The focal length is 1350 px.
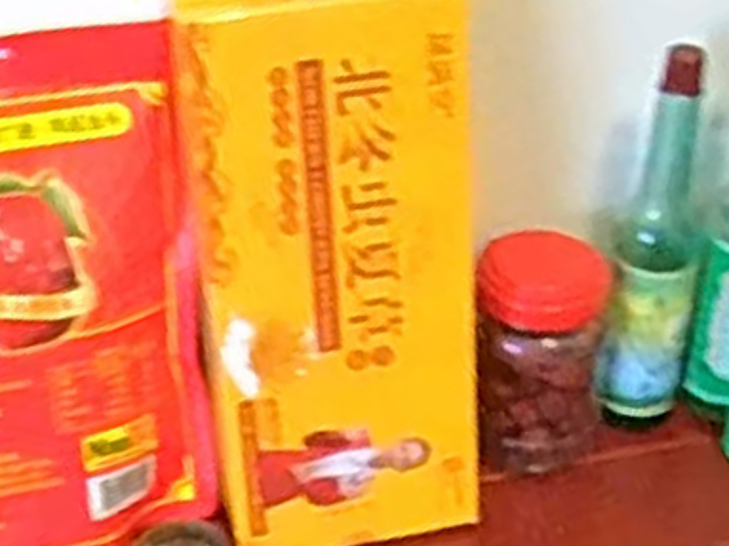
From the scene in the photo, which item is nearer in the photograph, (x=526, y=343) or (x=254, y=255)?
(x=254, y=255)

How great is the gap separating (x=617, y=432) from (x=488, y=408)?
106 millimetres

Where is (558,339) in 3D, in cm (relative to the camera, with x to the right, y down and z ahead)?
(10.4, 3.6, 72.5)

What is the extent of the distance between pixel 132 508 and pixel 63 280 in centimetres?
13.7

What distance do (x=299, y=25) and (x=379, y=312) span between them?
0.152 m

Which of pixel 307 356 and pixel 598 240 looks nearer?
pixel 307 356

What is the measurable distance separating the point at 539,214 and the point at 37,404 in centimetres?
29.8

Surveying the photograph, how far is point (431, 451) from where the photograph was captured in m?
0.712

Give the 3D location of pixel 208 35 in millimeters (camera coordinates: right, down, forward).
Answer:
(-69, -106, 595)

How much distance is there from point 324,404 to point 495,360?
11.0cm

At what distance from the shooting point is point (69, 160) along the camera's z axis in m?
0.655

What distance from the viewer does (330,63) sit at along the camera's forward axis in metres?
0.615

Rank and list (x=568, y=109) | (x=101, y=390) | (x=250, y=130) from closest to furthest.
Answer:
(x=250, y=130), (x=101, y=390), (x=568, y=109)

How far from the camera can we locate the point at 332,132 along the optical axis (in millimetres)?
629

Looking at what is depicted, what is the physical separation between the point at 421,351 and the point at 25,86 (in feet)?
0.770

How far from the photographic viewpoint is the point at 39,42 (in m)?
0.644

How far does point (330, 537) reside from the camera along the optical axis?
712 millimetres

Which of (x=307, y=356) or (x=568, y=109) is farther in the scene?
(x=568, y=109)

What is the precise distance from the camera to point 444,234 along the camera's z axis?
662 millimetres

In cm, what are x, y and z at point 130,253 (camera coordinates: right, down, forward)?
(-11.8, -1.0, 67.7)

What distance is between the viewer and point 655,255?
0.763 metres

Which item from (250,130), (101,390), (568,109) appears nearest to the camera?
(250,130)

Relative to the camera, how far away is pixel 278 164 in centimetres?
62.7
